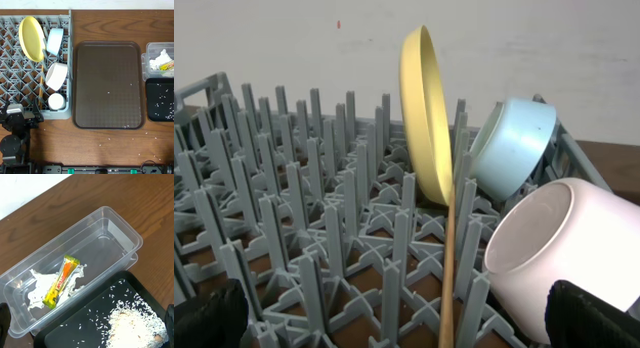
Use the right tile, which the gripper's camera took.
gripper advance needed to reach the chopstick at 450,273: 13.1cm
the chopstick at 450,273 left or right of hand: right
